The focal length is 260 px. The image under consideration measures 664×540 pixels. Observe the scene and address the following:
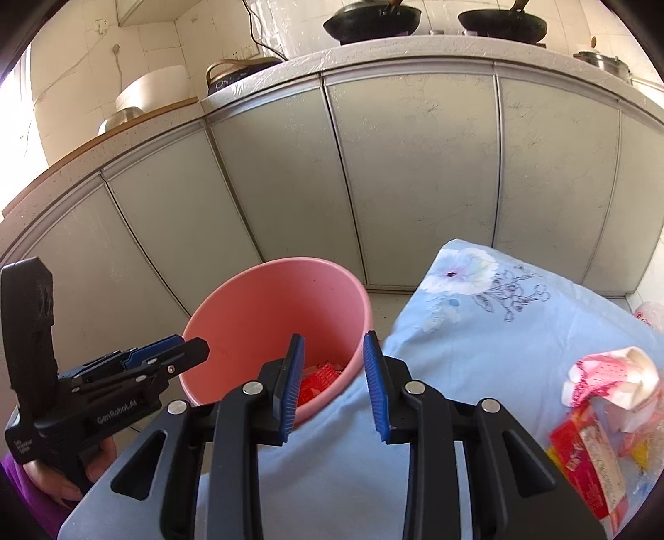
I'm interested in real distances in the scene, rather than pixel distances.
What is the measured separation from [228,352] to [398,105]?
22.93 inches

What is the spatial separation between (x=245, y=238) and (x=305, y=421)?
2.499 ft

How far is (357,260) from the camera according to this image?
0.81 meters

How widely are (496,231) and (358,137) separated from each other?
44.2 cm

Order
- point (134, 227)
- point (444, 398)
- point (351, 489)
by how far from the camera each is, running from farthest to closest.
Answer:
1. point (134, 227)
2. point (351, 489)
3. point (444, 398)

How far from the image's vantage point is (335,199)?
2.249ft

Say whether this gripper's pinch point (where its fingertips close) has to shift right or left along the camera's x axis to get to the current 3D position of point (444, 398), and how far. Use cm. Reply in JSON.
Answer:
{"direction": "right", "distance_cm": 3.6}

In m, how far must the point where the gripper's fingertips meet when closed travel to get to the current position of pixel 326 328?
0.25

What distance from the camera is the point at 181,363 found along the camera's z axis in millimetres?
145

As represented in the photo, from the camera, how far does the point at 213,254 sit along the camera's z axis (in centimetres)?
70.7

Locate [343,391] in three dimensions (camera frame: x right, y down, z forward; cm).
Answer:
(0.9, 9.3, 18.8)

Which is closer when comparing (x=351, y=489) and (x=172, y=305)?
(x=351, y=489)

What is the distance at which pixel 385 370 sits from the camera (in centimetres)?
9.0

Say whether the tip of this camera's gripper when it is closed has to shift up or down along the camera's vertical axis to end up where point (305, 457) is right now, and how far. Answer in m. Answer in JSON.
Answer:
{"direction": "down", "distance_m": 0.098}

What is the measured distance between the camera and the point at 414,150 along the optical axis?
20.83 inches

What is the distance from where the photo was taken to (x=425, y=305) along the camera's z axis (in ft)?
0.77

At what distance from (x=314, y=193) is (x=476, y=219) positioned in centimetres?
44.9

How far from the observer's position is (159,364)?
12.8cm

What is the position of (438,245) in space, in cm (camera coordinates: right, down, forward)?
(30.3, -8.0, 68.4)

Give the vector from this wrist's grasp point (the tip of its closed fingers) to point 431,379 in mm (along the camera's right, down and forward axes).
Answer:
(79, 49, 53)

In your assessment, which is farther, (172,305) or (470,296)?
(172,305)

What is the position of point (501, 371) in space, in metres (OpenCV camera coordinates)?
(0.141, 0.081, 0.168)

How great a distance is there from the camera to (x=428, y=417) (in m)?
0.06

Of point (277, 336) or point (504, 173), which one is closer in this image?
point (277, 336)

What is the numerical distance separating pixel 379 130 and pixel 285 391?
593mm

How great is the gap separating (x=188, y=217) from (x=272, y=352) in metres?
0.46

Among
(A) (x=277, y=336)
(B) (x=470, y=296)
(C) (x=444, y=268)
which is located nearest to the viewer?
(B) (x=470, y=296)
